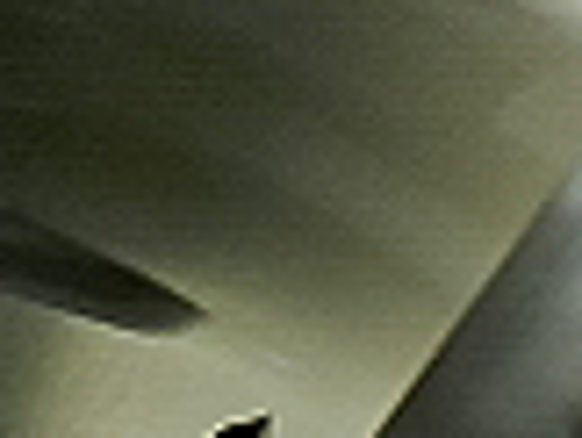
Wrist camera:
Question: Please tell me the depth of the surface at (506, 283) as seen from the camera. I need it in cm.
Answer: 10.4

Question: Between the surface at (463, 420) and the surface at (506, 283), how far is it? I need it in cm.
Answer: 2.3

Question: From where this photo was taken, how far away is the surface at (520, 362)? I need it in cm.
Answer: 9.5

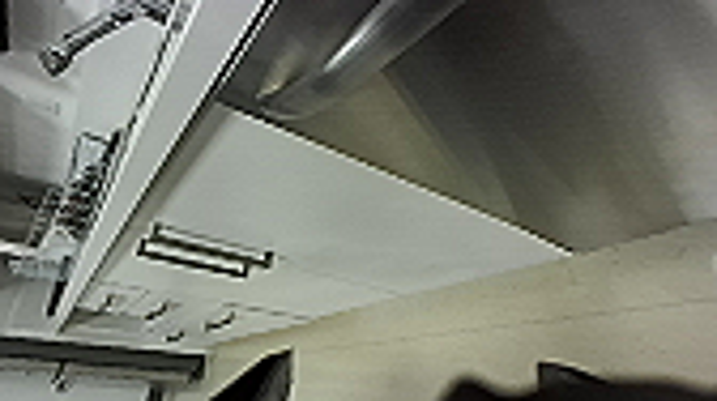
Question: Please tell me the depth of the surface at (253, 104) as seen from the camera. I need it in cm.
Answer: 37.8

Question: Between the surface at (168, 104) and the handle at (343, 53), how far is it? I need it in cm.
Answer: 21.2

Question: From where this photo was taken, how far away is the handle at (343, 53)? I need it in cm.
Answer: 26.0

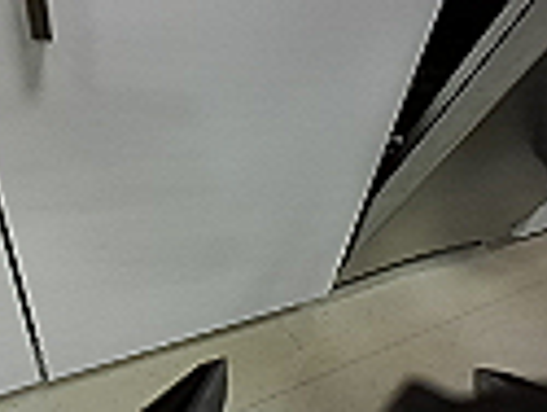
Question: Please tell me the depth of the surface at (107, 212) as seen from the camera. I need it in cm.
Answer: 41.4

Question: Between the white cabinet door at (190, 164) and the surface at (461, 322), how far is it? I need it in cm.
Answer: 77.8

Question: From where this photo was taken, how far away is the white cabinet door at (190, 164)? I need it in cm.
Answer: 42.6

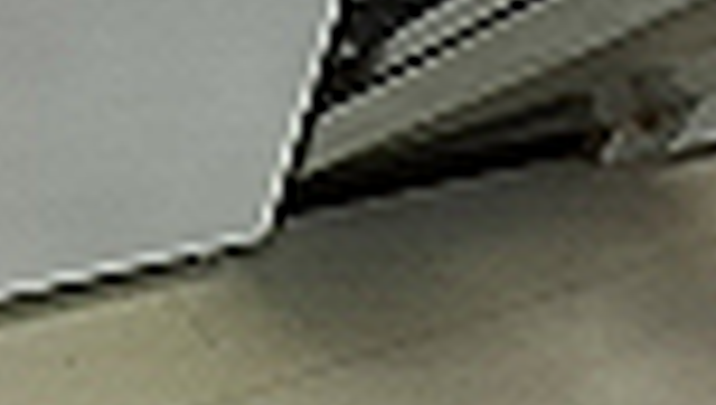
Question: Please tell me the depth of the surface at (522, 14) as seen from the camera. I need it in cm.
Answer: 72.2

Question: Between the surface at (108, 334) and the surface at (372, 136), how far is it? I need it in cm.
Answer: 31.7

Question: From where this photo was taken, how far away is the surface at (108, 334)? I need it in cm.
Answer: 81.5

